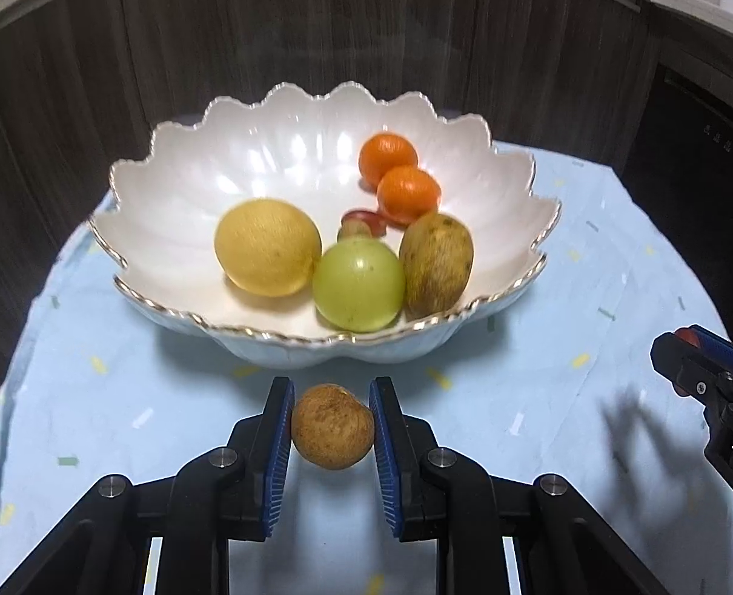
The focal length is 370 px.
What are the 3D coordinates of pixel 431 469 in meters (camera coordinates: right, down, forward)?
(0.015, 0.037, 0.073)

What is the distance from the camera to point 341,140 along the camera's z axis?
0.309m

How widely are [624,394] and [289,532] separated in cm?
20.1

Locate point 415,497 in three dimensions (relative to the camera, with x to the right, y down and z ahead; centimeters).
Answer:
(1.1, 4.0, 6.7)

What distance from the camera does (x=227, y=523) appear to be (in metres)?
0.059

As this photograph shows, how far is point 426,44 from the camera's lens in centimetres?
50.4

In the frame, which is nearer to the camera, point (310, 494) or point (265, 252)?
point (310, 494)

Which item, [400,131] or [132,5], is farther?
[132,5]

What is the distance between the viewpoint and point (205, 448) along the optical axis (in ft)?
0.499

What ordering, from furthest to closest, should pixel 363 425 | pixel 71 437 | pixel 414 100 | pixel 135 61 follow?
pixel 135 61 > pixel 414 100 > pixel 71 437 > pixel 363 425

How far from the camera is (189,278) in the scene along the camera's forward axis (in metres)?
0.203

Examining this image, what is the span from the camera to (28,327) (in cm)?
17.1

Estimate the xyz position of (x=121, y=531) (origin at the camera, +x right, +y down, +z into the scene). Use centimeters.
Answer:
(-4.4, 4.4, 4.7)

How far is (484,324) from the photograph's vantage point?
21.6cm

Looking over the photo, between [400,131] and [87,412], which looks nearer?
[87,412]

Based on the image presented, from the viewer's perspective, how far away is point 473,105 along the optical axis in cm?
59.1

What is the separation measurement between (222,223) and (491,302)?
0.457 feet

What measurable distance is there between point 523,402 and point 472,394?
3.0 cm

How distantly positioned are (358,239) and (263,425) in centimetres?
11.5

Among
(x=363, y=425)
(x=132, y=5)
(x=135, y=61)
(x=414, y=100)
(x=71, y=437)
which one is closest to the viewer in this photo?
(x=363, y=425)

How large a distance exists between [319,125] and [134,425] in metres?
0.278

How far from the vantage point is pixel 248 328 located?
0.116 metres

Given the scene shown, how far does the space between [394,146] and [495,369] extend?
174 millimetres
